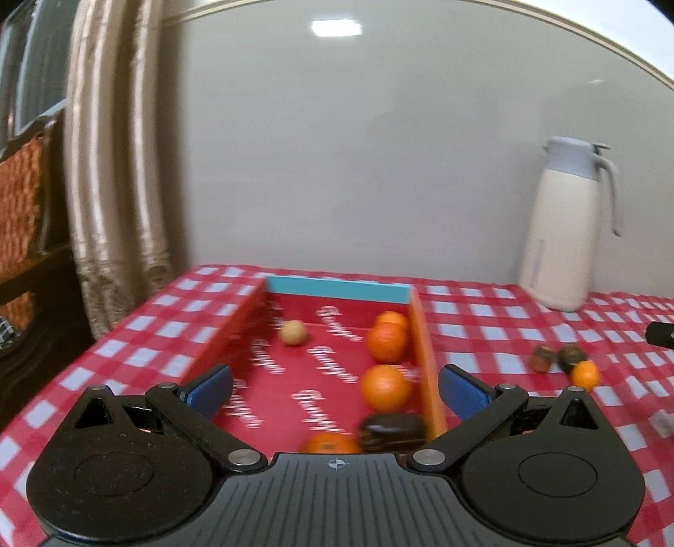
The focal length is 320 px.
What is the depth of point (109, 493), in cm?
3.9
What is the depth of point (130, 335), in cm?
32.5
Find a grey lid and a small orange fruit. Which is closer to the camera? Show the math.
Grey lid: at (572, 156), depth ≈ 32.5 cm
Small orange fruit: at (384, 388), depth ≈ 22.5 cm
Comparison: 22.5 < 32.5
Closer to the camera: small orange fruit
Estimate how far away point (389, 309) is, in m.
0.34
